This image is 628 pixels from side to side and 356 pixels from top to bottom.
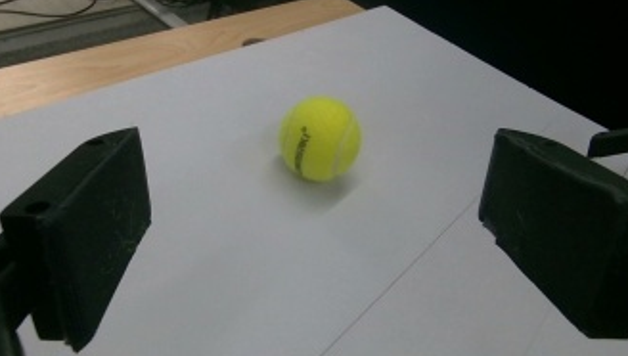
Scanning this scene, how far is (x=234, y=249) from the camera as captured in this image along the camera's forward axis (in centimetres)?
28.2

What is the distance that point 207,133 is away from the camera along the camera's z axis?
361mm

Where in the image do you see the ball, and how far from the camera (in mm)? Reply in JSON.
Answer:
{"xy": [320, 136], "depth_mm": 310}

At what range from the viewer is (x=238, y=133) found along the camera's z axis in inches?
14.58

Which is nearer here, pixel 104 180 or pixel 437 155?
pixel 104 180

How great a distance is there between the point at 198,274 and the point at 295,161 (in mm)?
113

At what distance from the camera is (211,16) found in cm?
200.4

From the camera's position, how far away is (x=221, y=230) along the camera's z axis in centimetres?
29.1

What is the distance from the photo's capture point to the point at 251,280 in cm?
26.9

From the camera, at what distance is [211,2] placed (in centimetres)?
208.2

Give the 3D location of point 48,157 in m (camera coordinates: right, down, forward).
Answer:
(-0.200, -0.015, 0.301)

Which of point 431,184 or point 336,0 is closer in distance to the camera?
point 431,184

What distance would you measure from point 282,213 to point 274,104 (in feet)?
0.46

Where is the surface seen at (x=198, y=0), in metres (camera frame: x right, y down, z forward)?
(-0.592, -0.902, 2.100)

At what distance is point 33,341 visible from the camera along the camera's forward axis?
210 millimetres

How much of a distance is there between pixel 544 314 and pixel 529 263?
26.7 cm

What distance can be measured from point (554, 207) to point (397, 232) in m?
0.25
